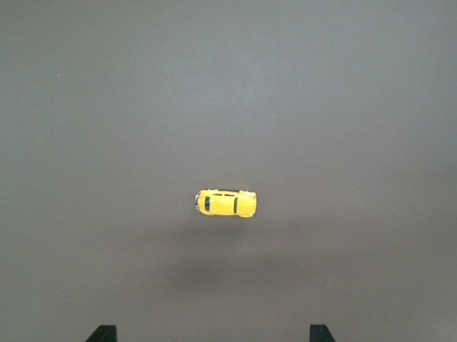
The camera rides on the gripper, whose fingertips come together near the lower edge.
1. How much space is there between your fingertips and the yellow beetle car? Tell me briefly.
Around 41.5 cm, I'd say.
